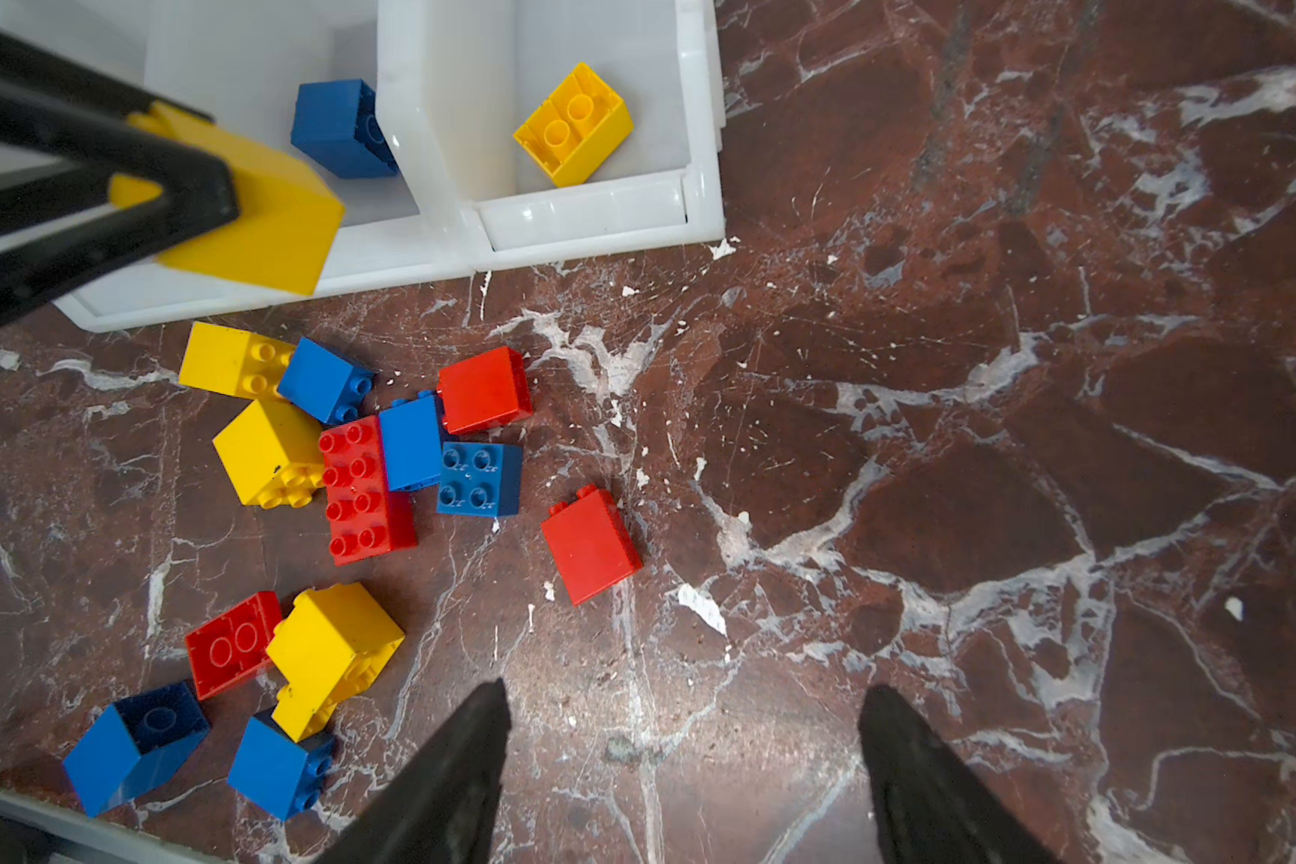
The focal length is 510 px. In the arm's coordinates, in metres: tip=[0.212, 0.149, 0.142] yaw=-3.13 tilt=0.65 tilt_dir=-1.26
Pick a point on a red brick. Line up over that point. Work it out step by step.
Red brick: at (591, 543)
Where the gripper would land: (742, 584)
Offset right in the picture ≈ -0.065 m
Offset up in the picture ≈ 0.018 m
Picture right, in the arm's axes = (cos(yaw), sin(yaw)) = (cos(-3.13), sin(-3.13)) = (-1.000, -0.012)
Picture up, in the arm's axes = (-sin(yaw), cos(yaw)) = (0.012, -1.000)
Move = offset right × picture right + offset up × picture up = -0.065 × (-1.000, -0.012) + 0.018 × (0.012, -1.000) = (0.065, -0.017) m
Target = tip + move = (0.212, 0.149) + (0.065, -0.017) = (0.277, 0.132) m
Length of the move = √(0.065² + (-0.017)²) = 0.067 m
Lined up to begin with (within 0.02 m)? 0.067 ≥ 0.02, so no
